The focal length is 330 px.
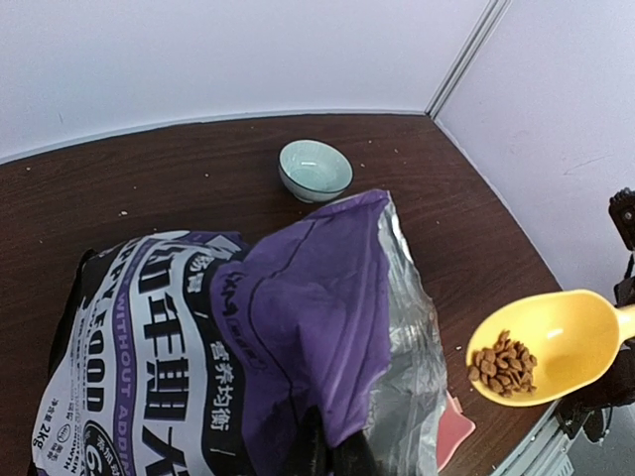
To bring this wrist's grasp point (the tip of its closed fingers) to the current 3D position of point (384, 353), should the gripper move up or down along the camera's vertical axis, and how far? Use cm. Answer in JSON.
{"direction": "up", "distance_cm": 2.6}

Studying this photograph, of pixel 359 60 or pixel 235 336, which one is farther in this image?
pixel 359 60

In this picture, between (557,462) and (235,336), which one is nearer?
(235,336)

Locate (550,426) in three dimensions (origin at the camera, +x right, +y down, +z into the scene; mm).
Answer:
(365, 292, 406)

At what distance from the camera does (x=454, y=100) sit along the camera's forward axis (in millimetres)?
805

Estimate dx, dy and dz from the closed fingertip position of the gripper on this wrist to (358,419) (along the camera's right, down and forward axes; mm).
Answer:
(6, -13, -22)

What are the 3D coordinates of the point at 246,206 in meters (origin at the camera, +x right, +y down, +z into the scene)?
(-0.114, -0.059, 0.467)

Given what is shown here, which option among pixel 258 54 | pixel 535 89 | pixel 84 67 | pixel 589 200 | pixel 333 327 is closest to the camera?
pixel 333 327

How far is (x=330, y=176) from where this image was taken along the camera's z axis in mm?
508

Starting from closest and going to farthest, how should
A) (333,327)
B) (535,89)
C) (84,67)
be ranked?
(333,327) < (84,67) < (535,89)

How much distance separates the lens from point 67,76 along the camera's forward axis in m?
0.360

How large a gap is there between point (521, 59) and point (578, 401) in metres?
0.734

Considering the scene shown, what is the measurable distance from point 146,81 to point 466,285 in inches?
24.73

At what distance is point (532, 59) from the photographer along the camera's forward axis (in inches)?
22.93

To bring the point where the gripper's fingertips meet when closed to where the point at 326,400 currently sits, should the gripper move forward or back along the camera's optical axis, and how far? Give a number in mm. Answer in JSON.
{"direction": "back", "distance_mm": 21}

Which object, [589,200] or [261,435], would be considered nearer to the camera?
[261,435]

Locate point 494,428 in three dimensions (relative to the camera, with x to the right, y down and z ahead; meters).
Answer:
(0.238, 0.256, 0.383)

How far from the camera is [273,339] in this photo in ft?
0.307

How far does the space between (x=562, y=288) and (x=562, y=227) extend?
0.145 metres

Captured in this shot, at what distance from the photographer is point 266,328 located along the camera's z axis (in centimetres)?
9.5

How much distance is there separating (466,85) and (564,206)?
1.307 ft

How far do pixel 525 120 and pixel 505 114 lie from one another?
0.190ft

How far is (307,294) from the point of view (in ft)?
0.320

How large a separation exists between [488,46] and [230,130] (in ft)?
2.159

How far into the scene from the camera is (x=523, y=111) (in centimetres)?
64.9

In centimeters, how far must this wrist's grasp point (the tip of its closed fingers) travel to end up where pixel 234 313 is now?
4.5

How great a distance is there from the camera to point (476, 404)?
15.67 inches
